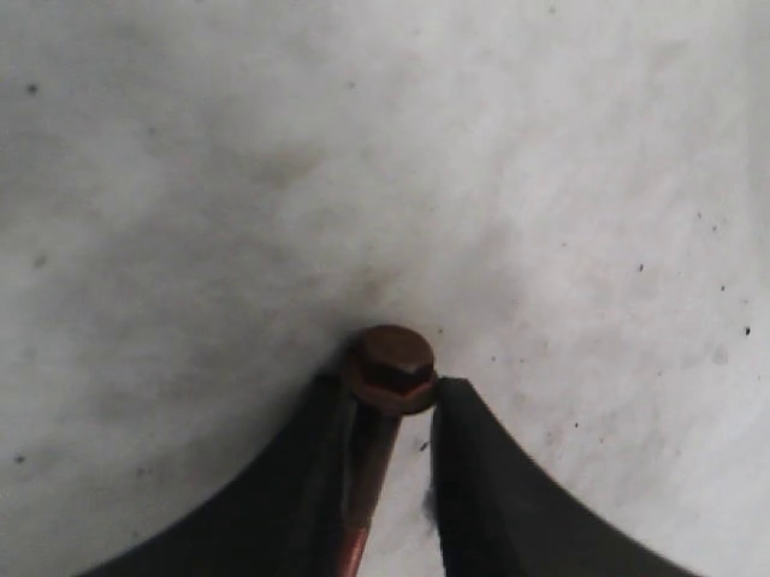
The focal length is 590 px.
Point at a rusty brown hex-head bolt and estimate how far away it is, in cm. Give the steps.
Position in the image: (389, 372)
Opposite edges: (342, 370), (434, 370)
Apparent size = 434 - 342 = 92 px
Actual size ~ 1.7 cm
Distance from the camera = focal length * actual size / apparent size = 590 * 1.7 / 92 = 10.9 cm
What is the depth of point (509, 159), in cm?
11.0
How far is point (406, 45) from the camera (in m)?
0.09
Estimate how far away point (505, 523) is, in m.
0.07
